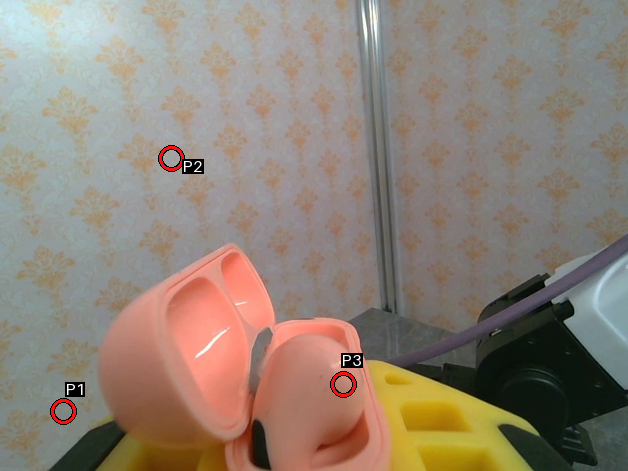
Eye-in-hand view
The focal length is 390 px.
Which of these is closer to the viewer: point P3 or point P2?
That would be point P3.
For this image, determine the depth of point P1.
Looks like 0.498 meters.
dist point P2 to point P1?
Roughly 0.367 meters.
